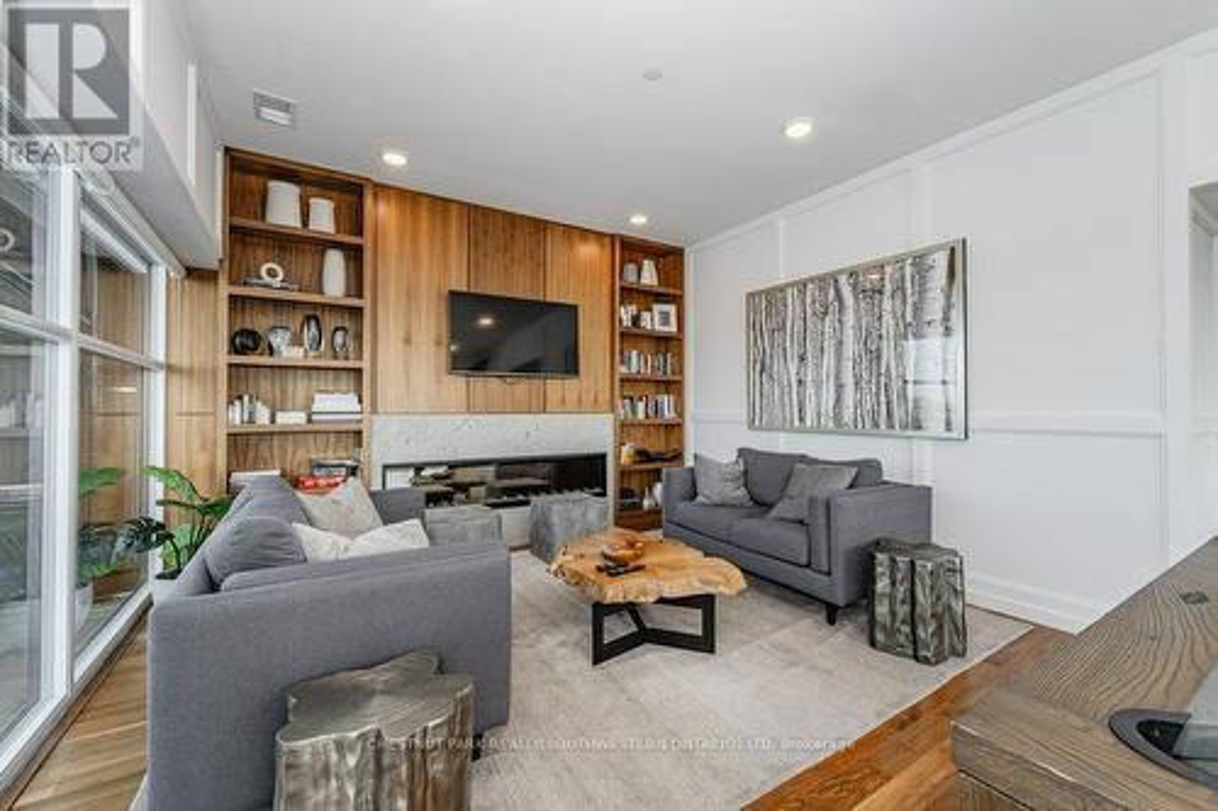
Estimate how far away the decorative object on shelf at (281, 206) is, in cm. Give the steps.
Endpoints: (283, 181), (283, 226)
Real size ≈ 31.5 cm
Size in the image = 226 - 181 = 45 px
Focal length ≈ 520 px
Distance from the camera = focal length · real size / size in the image = 520 · 31.5 / 45 = 364.0 cm
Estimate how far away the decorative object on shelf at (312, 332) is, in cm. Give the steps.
Endpoints: (310, 312), (313, 357)
Real size ≈ 32.0 cm
Size in the image = √((313 - 310)² + (357 - 312)²) = 45 px
Distance from the camera = focal length · real size / size in the image = 520 · 32.0 / 45 = 369.8 cm
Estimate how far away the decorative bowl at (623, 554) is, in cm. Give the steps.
Endpoints: (601, 555), (645, 549)
Real size ≈ 21.4 cm
Size in the image = √((645 - 601)² + (555 - 549)²) = 44 px
Distance from the camera = focal length · real size / size in the image = 520 · 21.4 / 44 = 252.9 cm
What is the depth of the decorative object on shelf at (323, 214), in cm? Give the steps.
Endpoints: (322, 196), (322, 232)
Real size ≈ 25.3 cm
Size in the image = 232 - 196 = 36 px
Distance from the camera = focal length · real size / size in the image = 520 · 25.3 / 36 = 365.4 cm
